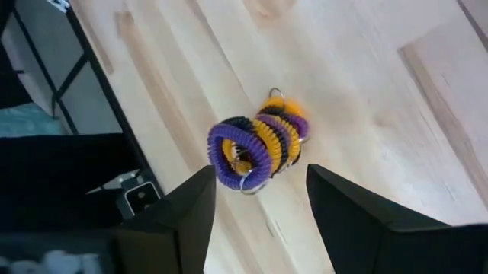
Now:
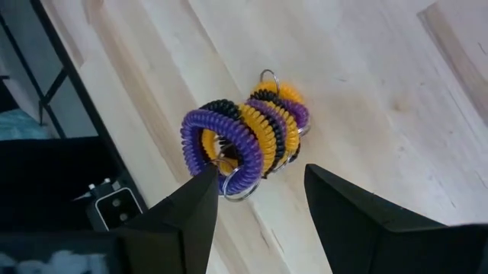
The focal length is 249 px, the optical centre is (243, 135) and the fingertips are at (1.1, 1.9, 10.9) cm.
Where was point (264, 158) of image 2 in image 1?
[272, 163]
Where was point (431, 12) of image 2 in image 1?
[407, 49]
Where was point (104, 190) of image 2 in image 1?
[131, 183]
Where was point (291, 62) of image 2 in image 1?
[295, 83]
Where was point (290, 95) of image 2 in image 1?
[293, 110]
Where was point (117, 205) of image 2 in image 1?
[142, 196]
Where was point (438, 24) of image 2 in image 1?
[413, 59]
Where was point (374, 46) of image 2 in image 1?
[362, 72]
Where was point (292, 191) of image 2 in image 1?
[293, 188]
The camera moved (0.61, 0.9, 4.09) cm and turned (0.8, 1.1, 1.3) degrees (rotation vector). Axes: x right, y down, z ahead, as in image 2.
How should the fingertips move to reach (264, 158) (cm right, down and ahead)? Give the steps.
Same point in image 1: (272, 163)
Lens distortion: small
Without the rotation = (272, 163) rotated by (-0.8, -1.1, -1.3) degrees = (268, 166)
Parallax in y = 166 - 158 = 8 px, too small to triangulate
Depth ≈ 12.8 cm
Right of the camera = (x - centre x) × depth / focal length = (264 - 243) × 12.8 / 249 = 1.1 cm
Down from the camera = (y - centre y) × depth / focal length = (158 - 135) × 12.8 / 249 = 1.2 cm
Offset = (right, down, depth) - fingertips = (1.1, 1.2, 12.8) - (1.1, 1.9, 10.9) = (0.0, -0.7, 1.9) cm
Between the fingers? no
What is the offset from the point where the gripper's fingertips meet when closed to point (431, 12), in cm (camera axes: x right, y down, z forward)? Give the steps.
Same point in image 1: (407, 49)
Lens distortion: small
Without the rotation = (407, 49) rotated by (-0.8, -1.1, -1.3) degrees = (398, 50)
Parallax in y = 50 - 12 = 38 px
Pixels from centre = 50 - 135 = -85 px
Depth = (focal length × move down - pixels from centre × move ahead) / parallax = (249 × 0.9 - (-85) × 4.09) / 38 = (224.1 - (-347.65)) / 38 = 571.75 / 38 = 15.0 cm
Right of the camera ≈ 11.5 cm
Down from the camera ≈ -7.5 cm
Offset = (right, down, depth) - fingertips = (11.5, -7.5, 15.0) - (1.1, 1.9, 10.9) = (10.4, -9.4, 4.1) cm
Between the fingers? no
